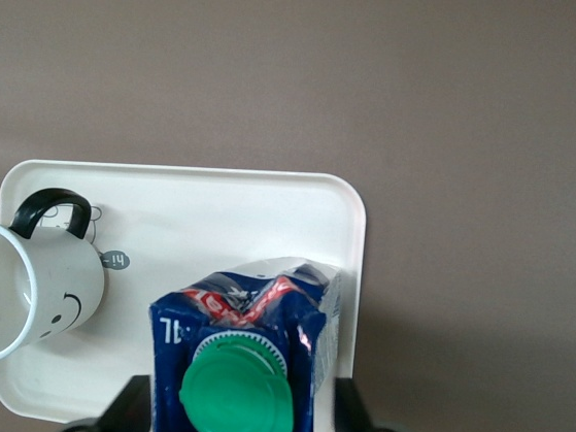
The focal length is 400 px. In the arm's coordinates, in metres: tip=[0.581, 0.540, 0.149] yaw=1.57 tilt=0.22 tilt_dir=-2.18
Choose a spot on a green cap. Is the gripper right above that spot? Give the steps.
Green cap: pixel (236, 399)
Going straight down, the gripper lands at: (246, 394)
Offset right in the picture ≈ 0.009 m (as if seen from straight overhead; perspective puts the point's pixel left of the landing spot)
Offset up in the picture ≈ 0.016 m
Picture right, in the arm's axes = (cos(yaw), sin(yaw)) = (cos(1.57), sin(1.57)) = (0.001, 1.000)
Picture up, in the arm's axes = (-sin(yaw), cos(yaw)) = (-1.000, 0.001)
Move = offset right * picture right + offset up * picture up = 0.009 * (0.001, 1.000) + 0.016 * (-1.000, 0.001) = (-0.016, 0.009) m
New position = tip + move = (0.581, 0.540) + (-0.016, 0.009) = (0.565, 0.549) m
Length of the move = sqrt((-0.016)^2 + 0.009^2) = 0.018 m
Lined up (within 0.02 m)? 0.018 < 0.02, so yes
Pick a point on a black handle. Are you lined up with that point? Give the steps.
Black handle: pixel (35, 206)
Going straight down, the gripper lands at: (246, 394)
Offset right in the picture ≈ -0.162 m
Offset up in the picture ≈ 0.092 m
Picture right, in the arm's axes = (cos(yaw), sin(yaw)) = (cos(1.57), sin(1.57)) = (0.001, 1.000)
Picture up, in the arm's axes = (-sin(yaw), cos(yaw)) = (-1.000, 0.001)
Move = offset right * picture right + offset up * picture up = -0.162 * (0.001, 1.000) + 0.092 * (-1.000, 0.001) = (-0.092, -0.162) m
New position = tip + move = (0.581, 0.540) + (-0.092, -0.162) = (0.489, 0.378) m
Length of the move = sqrt((-0.092)^2 + (-0.162)^2) = 0.186 m
Lined up (within 0.02 m)? 0.186 >= 0.02, so no
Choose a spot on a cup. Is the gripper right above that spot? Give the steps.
Cup: pixel (17, 288)
Going straight down, the gripper lands at: (246, 394)
Offset right in the picture ≈ -0.226 m
Offset up in the picture ≈ 0.032 m
Picture right, in the arm's axes = (cos(yaw), sin(yaw)) = (cos(1.57), sin(1.57)) = (0.001, 1.000)
Picture up, in the arm's axes = (-sin(yaw), cos(yaw)) = (-1.000, 0.001)
Move = offset right * picture right + offset up * picture up = -0.226 * (0.001, 1.000) + 0.032 * (-1.000, 0.001) = (-0.032, -0.226) m
New position = tip + move = (0.581, 0.540) + (-0.032, -0.226) = (0.549, 0.314) m
Length of the move = sqrt((-0.032)^2 + (-0.226)^2) = 0.228 m
Lined up (within 0.02 m)? 0.228 >= 0.02, so no
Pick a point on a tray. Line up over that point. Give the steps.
Tray: pixel (172, 226)
Going straight down, the gripper lands at: (246, 394)
Offset right in the picture ≈ -0.095 m
Offset up in the picture ≈ 0.081 m
Picture right, in the arm's axes = (cos(yaw), sin(yaw)) = (cos(1.57), sin(1.57)) = (0.001, 1.000)
Picture up, in the arm's axes = (-sin(yaw), cos(yaw)) = (-1.000, 0.001)
Move = offset right * picture right + offset up * picture up = -0.095 * (0.001, 1.000) + 0.081 * (-1.000, 0.001) = (-0.081, -0.095) m
New position = tip + move = (0.581, 0.540) + (-0.081, -0.095) = (0.500, 0.445) m
Length of the move = sqrt((-0.081)^2 + (-0.095)^2) = 0.125 m
Already lined up (within 0.02 m)? 0.125 >= 0.02, so no
